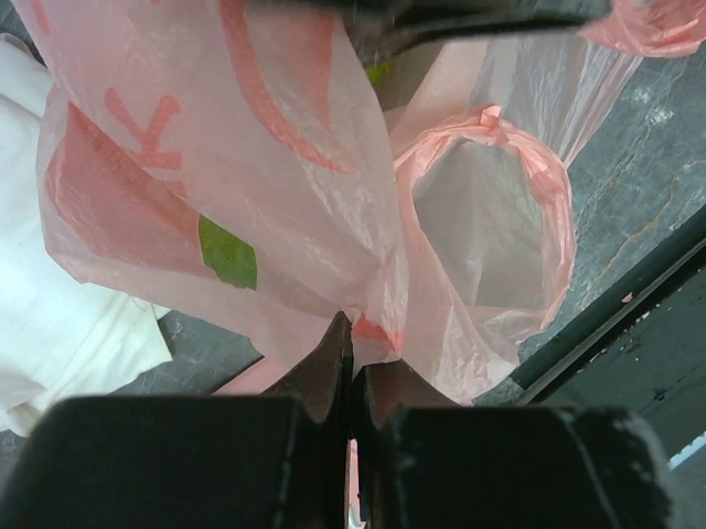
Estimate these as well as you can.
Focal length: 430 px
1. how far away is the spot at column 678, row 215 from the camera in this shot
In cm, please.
29.0 cm.
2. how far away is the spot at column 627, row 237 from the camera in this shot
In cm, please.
29.0 cm.
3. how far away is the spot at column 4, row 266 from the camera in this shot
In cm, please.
23.1 cm.
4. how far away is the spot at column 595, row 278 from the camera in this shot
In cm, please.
29.6 cm.
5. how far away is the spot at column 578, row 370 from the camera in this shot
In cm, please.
31.2 cm.
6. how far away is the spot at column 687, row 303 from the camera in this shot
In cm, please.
30.6 cm.
